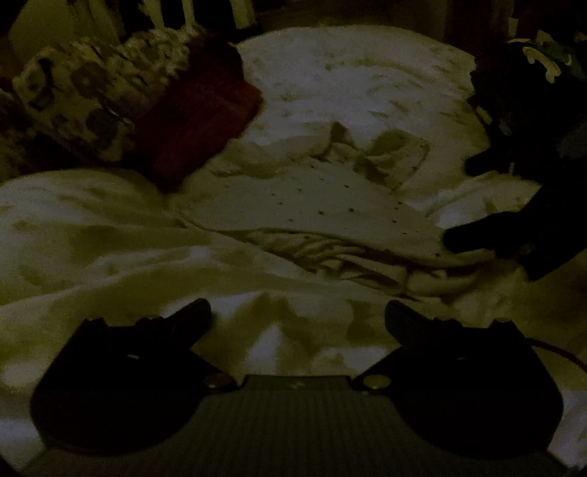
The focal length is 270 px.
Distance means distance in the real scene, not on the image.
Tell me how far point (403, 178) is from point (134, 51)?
1.690 ft

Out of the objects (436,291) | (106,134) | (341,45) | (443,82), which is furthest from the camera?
(341,45)

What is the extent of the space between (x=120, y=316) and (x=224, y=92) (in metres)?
0.45

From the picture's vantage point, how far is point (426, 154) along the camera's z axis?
323mm

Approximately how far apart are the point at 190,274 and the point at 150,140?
333mm

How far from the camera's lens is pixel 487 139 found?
1.012 ft

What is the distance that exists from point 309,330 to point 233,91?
47.3 cm

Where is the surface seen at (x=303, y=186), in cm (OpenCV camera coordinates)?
(0.5, -5.8, 30.4)

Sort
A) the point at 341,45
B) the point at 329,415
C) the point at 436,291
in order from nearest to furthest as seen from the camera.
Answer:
the point at 329,415 < the point at 436,291 < the point at 341,45

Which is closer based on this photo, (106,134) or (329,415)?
(329,415)

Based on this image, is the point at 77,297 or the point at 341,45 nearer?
the point at 77,297

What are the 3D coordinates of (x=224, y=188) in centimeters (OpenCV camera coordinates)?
(-10.6, -7.1, 37.7)

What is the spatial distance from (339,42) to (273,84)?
0.24 meters

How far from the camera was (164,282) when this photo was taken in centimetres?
16.8

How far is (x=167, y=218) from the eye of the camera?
0.31 meters

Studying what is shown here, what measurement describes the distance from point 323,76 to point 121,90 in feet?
1.29

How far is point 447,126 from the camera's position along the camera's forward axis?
329 millimetres

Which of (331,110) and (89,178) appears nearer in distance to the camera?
(89,178)

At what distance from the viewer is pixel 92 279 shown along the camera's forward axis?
146mm

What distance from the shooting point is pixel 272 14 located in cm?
138.6

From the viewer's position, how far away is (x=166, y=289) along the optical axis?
0.17 metres

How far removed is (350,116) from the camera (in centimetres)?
38.4

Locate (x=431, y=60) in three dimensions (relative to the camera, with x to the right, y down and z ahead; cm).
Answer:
(27.6, -37.3, 43.6)
